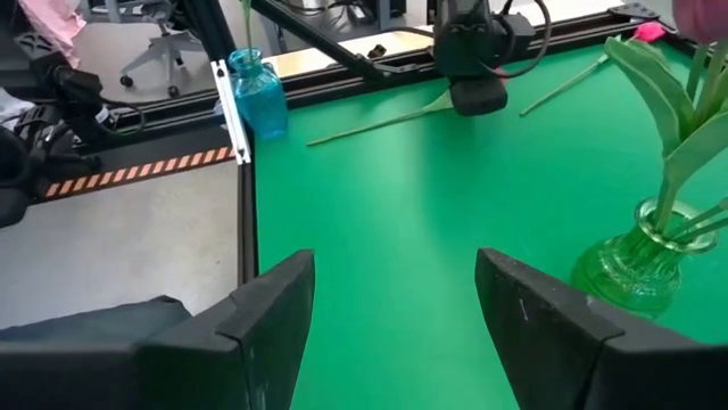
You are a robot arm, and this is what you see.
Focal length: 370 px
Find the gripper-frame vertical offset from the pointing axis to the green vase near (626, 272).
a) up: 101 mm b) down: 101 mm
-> b
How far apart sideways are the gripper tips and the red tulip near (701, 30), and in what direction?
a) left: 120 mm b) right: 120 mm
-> b
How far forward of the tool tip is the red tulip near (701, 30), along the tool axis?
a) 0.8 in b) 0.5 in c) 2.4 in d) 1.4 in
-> c
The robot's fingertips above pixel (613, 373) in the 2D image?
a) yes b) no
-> a
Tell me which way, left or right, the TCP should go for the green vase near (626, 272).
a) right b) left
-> a
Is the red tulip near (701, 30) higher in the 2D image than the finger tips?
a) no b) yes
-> b
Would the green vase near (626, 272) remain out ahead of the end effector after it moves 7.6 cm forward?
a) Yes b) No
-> a
